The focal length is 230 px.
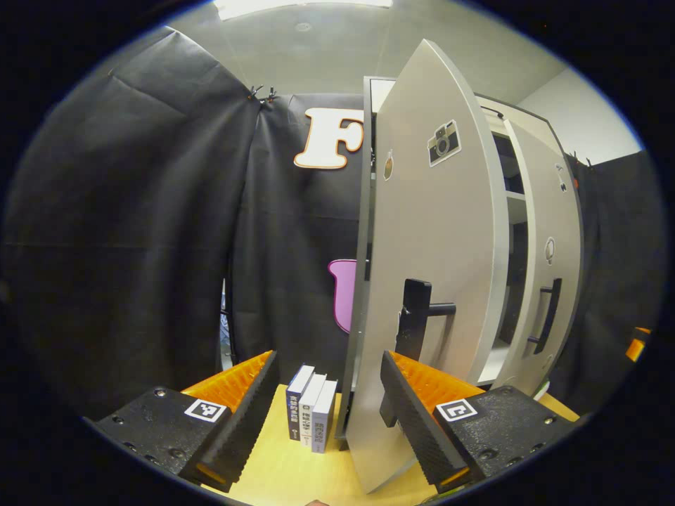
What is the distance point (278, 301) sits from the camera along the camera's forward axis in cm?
69.1

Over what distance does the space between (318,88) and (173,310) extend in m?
1.05

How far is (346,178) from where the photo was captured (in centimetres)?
69.1

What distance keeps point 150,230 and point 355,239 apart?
57.0 centimetres

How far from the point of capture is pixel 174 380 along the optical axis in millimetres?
372

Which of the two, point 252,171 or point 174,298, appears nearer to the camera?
point 174,298

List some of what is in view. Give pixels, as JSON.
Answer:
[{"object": "yellow wooden table", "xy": [290, 471]}]

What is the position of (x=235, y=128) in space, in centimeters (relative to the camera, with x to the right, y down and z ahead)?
(-33.8, -48.1, 59.2)

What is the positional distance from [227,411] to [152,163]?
1.739 ft

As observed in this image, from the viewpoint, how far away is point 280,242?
69.8 centimetres

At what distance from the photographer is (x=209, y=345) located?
0.54 m

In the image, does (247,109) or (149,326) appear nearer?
(149,326)

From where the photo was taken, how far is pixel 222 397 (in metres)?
0.07

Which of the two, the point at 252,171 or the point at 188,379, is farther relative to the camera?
the point at 252,171

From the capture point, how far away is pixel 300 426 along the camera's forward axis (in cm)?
38.0

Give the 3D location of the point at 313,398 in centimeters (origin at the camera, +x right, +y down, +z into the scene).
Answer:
(-5.0, 36.8, 40.3)

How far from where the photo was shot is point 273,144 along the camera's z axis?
712 mm

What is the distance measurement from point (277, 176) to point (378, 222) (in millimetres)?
513
